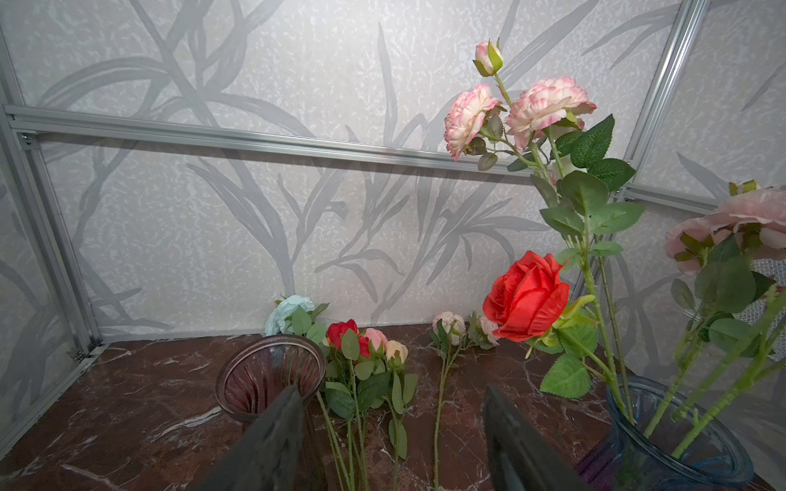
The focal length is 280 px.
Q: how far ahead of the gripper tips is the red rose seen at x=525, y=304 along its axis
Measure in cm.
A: around 11.8 cm
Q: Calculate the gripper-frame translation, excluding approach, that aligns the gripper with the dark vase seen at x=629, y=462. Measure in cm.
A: right by 22.8 cm; down by 20.3 cm
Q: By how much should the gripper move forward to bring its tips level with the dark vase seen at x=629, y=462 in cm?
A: around 8.3 cm
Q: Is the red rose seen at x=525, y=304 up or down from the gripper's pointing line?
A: down
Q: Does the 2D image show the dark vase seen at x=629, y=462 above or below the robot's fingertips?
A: below
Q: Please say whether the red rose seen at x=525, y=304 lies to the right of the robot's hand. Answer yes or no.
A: yes
